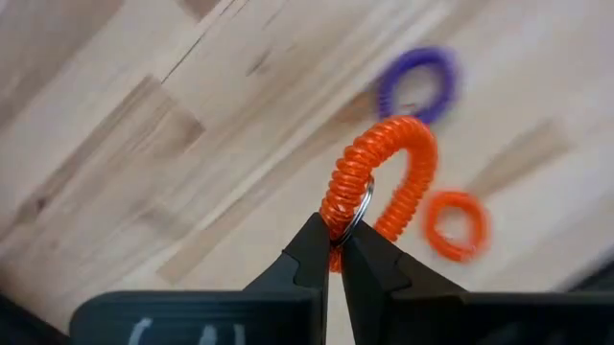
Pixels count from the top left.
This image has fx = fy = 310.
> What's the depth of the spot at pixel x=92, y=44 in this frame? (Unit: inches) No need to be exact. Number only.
7
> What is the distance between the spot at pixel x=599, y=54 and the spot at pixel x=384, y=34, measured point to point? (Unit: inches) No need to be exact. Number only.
6
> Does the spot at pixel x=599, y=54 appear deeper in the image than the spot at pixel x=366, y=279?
Yes.
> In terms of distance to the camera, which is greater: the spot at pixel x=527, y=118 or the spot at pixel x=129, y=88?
spot at pixel x=527, y=118
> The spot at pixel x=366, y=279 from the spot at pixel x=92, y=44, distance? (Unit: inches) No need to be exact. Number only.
7
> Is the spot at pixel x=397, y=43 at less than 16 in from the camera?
Yes.
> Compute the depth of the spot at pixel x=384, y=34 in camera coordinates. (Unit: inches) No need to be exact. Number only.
7
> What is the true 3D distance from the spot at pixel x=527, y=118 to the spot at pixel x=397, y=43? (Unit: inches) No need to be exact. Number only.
4
